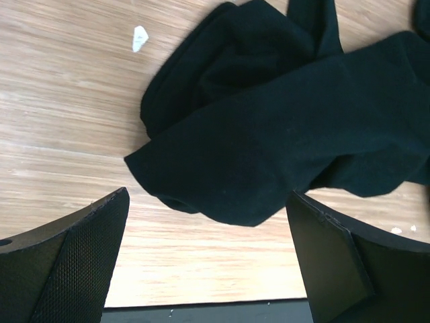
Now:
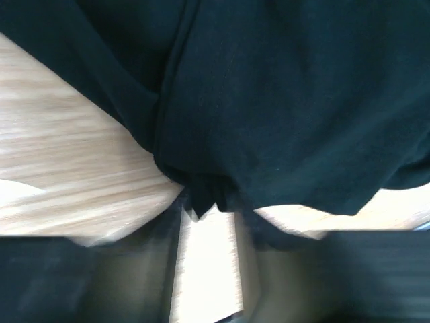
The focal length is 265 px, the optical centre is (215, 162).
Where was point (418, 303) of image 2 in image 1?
on the gripper
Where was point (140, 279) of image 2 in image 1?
on the gripper
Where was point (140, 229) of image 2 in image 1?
on the gripper
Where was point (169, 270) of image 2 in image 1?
on the gripper
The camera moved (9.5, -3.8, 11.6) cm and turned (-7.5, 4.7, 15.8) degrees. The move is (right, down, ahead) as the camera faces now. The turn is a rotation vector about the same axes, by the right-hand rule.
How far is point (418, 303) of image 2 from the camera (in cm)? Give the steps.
Same point in image 1: it moves with the camera, so can't triangulate
Estimated depth ≈ 2.9 cm
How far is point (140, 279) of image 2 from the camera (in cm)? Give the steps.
Same point in image 1: it moves with the camera, so can't triangulate
Estimated depth ≈ 6.2 cm
